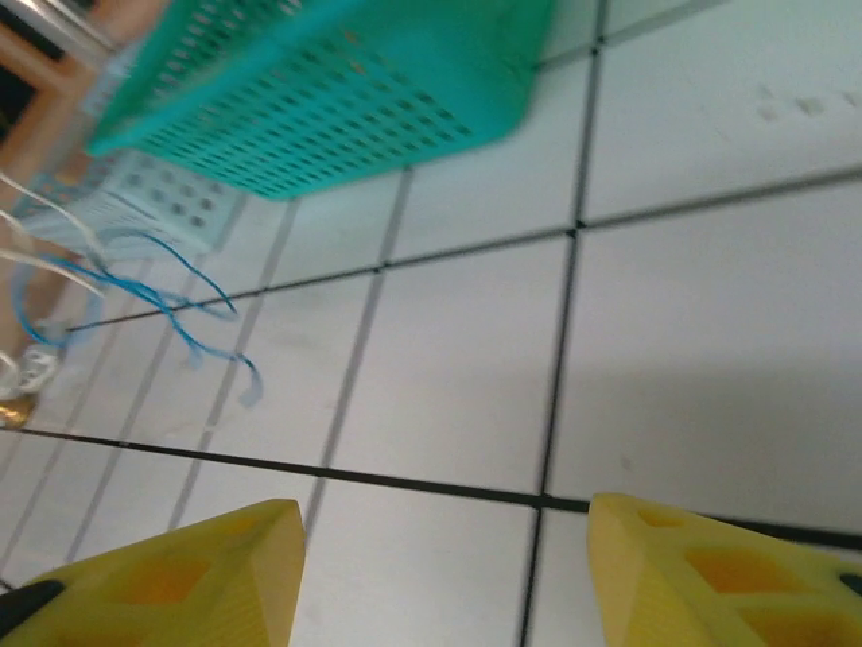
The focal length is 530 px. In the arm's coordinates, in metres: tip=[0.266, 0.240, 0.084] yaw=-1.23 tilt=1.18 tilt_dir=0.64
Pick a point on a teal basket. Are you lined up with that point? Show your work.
Teal basket: at (286, 97)
Spot straight below the gripper: (601, 585)
Offset right in the picture ≈ -0.067 m
Offset up in the picture ≈ 0.184 m
Picture right, in the arm's axes = (cos(yaw), sin(yaw)) = (cos(-1.23), sin(-1.23)) = (0.334, -0.942)
Picture up, in the arm's axes = (-sin(yaw), cos(yaw)) = (0.942, 0.334)
Move = offset right × picture right + offset up × picture up = -0.067 × (0.334, -0.942) + 0.184 × (0.942, 0.334) = (0.151, 0.125) m
New position = tip + move = (0.266, 0.240) + (0.151, 0.125) = (0.417, 0.365) m
Length of the move = √(0.151² + 0.125²) = 0.196 m
Lined up (within 0.02 m)? 0.196 ≥ 0.02, so no
